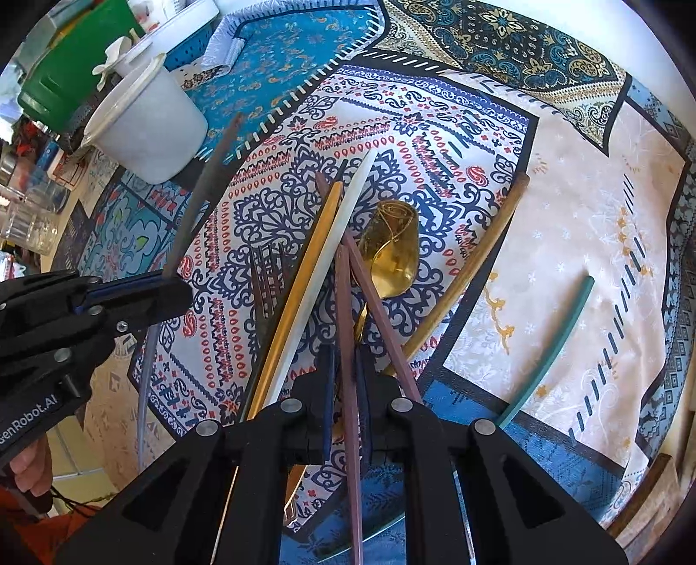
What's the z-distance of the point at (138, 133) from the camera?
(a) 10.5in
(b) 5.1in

(b) 5.1in

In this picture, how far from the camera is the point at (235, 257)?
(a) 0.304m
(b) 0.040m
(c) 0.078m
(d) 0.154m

(d) 0.154m

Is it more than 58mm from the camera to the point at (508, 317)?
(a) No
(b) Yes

(b) Yes

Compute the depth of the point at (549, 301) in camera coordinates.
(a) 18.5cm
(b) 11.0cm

(b) 11.0cm

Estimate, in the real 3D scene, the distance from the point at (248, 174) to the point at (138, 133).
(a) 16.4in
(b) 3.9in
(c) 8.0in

(b) 3.9in

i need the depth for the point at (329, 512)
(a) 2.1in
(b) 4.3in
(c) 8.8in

(b) 4.3in

